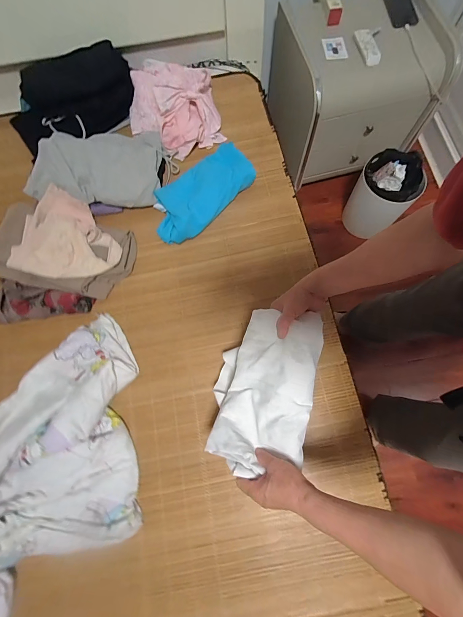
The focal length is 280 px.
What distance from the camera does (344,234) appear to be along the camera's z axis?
1.175 meters

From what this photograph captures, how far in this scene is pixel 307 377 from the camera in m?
0.501

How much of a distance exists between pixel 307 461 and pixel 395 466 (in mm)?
546

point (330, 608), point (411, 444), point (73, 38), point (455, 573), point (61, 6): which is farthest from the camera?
point (73, 38)

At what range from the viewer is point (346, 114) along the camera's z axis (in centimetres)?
96.3

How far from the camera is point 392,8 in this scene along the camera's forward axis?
94.1cm

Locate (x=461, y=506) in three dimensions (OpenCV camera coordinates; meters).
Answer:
(0.716, 0.617, 0.876)

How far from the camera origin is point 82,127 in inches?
31.65

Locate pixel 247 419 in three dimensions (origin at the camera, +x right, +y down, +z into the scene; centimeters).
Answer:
(2.9, 20.6, 52.1)

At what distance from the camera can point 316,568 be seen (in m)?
0.547

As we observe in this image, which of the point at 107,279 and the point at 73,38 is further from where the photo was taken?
the point at 73,38

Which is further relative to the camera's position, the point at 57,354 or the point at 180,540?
the point at 57,354

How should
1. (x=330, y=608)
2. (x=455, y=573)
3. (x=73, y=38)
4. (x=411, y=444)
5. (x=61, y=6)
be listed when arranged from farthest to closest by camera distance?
(x=73, y=38) > (x=61, y=6) > (x=411, y=444) > (x=330, y=608) > (x=455, y=573)

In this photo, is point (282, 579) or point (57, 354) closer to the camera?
point (282, 579)

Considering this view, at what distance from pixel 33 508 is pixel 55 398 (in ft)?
0.689

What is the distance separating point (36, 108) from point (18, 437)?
0.859 m

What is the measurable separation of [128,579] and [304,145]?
1356mm

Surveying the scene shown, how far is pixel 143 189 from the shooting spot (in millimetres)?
765

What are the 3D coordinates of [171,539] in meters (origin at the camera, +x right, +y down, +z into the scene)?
(-0.122, 0.471, 0.575)

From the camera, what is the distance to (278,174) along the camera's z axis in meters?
0.816

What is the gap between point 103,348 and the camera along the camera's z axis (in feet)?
2.250

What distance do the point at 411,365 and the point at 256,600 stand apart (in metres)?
0.861

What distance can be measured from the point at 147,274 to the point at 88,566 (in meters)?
0.636
